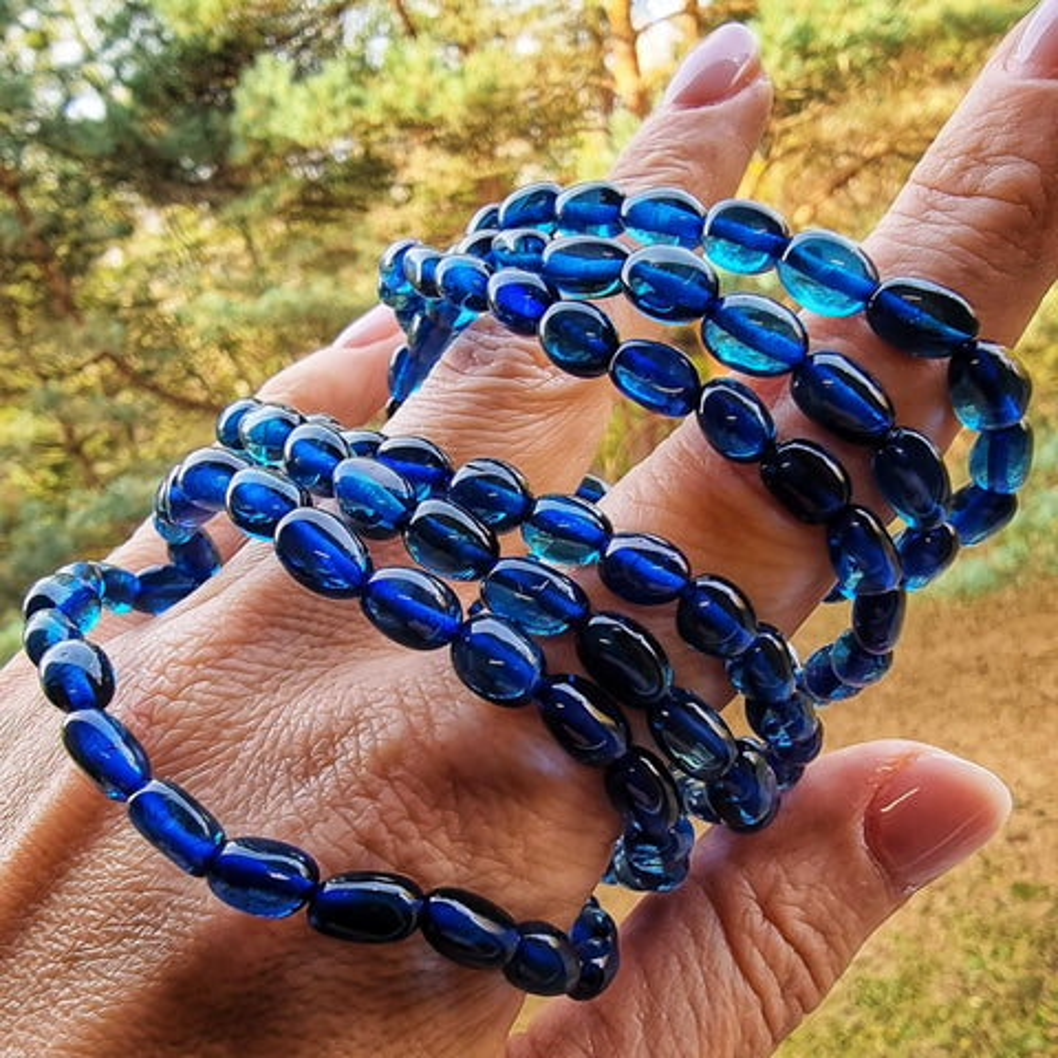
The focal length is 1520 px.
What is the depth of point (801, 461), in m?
0.159
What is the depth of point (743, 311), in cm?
15.9
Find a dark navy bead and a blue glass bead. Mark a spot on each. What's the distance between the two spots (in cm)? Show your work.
Dark navy bead: at (366, 907), depth ≈ 15.1 cm
Blue glass bead: at (920, 318), depth ≈ 15.9 cm
Offset in the image plane ≈ 8.3 cm
Depth offset = 15.9 - 15.1 = 0.8 cm
Distance = sqrt(offset in the image plane^2 + depth offset^2) = sqrt(8.3^2 + 0.8^2) = 8.3 cm
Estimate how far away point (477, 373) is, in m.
0.195
